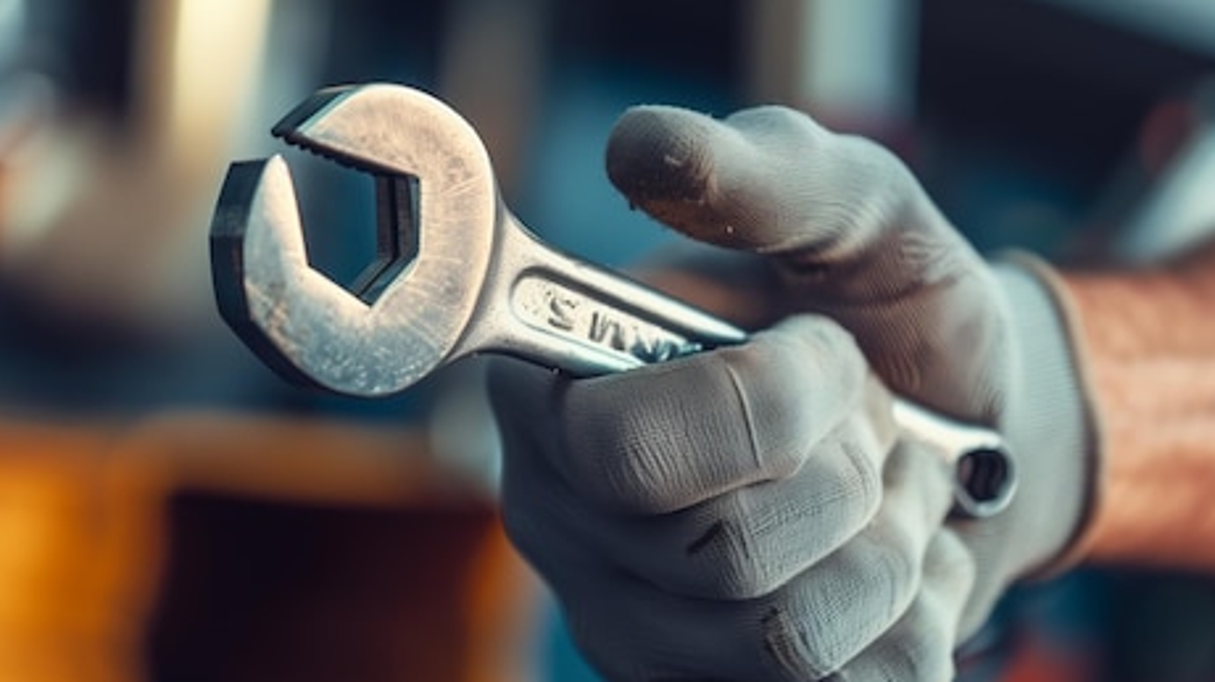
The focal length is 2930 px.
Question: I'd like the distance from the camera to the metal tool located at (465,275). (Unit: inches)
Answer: About 20.5 in

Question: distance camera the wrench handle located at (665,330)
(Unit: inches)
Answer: About 21.7 in

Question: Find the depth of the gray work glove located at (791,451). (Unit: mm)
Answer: About 544 mm

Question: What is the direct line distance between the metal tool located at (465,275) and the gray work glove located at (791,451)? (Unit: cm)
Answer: About 7.1 cm

